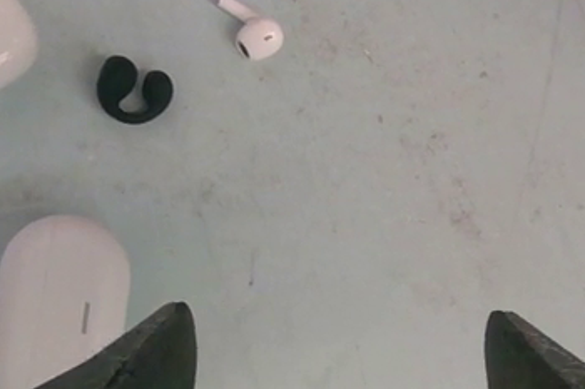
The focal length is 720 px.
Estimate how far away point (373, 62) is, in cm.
30.9
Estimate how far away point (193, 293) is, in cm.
25.9
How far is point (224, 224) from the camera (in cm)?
26.9
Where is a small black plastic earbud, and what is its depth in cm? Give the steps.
Location: (117, 82)
Edge pixels: (97, 79), (167, 107)
Size in the image = sqrt((167 - 97)^2 + (107 - 79)^2) = 75 px
Physical size ≈ 2.6 cm
Depth = focal length * physical size / size in the image = 720 * 2.6 / 75 = 25.0 cm
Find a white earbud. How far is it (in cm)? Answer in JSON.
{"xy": [259, 37], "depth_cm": 27.9}
